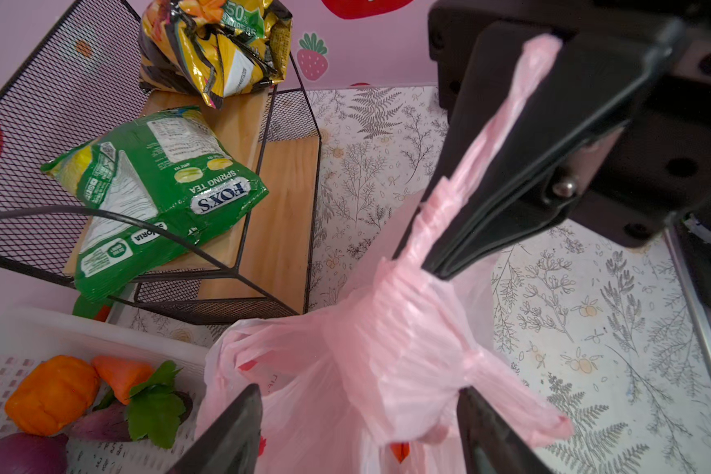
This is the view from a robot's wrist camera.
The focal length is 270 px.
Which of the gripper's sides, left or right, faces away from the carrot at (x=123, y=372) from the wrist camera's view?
right

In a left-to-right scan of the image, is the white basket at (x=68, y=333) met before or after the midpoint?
before

